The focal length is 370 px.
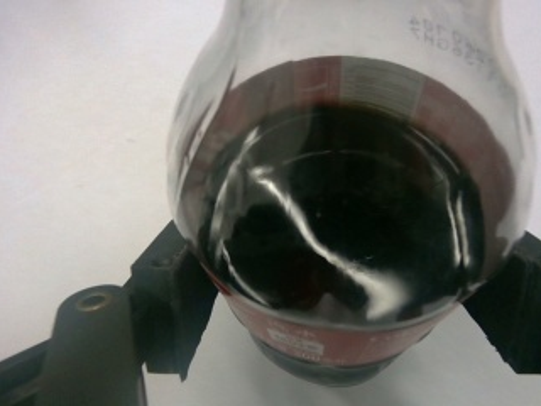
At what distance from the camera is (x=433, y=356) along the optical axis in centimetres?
14.2

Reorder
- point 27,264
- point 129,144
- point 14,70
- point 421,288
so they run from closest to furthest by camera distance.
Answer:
point 421,288, point 27,264, point 129,144, point 14,70

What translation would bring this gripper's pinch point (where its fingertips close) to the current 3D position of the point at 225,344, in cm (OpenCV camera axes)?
(-3.6, 5.2, 4.2)

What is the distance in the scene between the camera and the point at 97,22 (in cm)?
27.9

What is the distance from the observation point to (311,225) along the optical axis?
2.59 inches

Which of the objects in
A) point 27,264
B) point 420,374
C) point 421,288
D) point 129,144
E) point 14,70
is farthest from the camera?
point 14,70

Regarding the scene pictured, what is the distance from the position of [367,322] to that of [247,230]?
0.026 m

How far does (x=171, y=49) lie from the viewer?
255 mm

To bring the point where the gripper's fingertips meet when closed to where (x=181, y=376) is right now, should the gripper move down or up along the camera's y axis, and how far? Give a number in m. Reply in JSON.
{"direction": "down", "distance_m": 0.030}

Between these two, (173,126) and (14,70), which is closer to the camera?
(173,126)

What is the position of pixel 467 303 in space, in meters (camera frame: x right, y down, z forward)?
(0.051, 0.026, 0.091)

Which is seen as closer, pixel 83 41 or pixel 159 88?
pixel 159 88

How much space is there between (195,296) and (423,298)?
0.158 feet

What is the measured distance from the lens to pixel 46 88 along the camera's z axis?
9.71 inches

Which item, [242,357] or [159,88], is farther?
[159,88]

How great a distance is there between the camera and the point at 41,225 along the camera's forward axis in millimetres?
192

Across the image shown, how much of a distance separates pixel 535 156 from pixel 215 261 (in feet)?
0.631

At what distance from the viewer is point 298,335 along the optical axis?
2.57 inches

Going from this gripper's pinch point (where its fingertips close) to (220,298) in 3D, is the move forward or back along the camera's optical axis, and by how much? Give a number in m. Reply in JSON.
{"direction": "forward", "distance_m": 0.051}

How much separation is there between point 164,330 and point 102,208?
138 millimetres

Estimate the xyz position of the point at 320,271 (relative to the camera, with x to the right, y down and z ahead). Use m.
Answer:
(0.009, 0.012, 0.063)

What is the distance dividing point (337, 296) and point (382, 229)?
0.015m

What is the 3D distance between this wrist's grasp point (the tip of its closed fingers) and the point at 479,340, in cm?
8.9

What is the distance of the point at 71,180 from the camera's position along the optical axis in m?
0.206

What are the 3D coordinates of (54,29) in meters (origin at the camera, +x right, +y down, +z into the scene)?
(-0.156, -0.127, 0.280)

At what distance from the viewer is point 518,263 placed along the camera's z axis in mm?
71

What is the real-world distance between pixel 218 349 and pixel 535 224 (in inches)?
6.12
